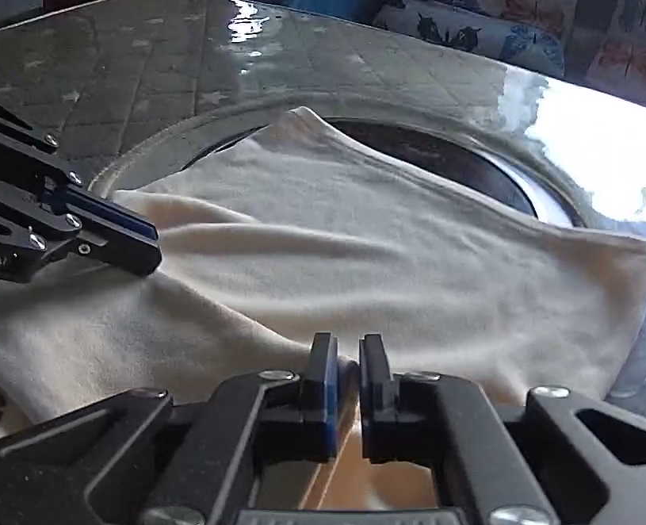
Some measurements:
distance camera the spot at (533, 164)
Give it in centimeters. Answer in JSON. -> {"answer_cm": 41.5}
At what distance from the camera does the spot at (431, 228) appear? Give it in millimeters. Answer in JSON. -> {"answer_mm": 340}
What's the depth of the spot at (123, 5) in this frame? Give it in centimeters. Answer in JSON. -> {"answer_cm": 73.5}
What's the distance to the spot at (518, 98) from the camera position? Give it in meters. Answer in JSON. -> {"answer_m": 0.520}
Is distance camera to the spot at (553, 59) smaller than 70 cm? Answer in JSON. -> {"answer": false}
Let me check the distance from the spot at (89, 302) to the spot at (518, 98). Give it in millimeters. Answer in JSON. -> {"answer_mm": 430}
